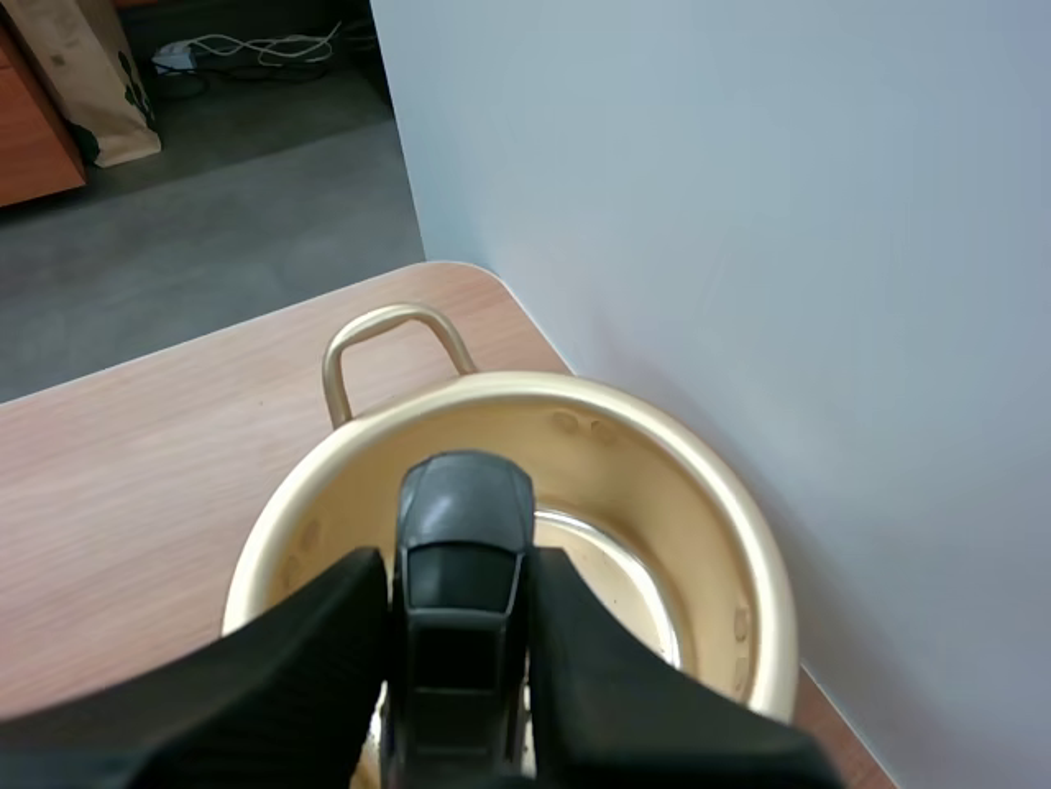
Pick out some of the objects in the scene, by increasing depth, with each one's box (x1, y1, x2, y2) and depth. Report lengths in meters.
- brown paper bag: [0, 0, 161, 168]; 1.458 m
- white cable: [184, 21, 342, 66]; 1.986 m

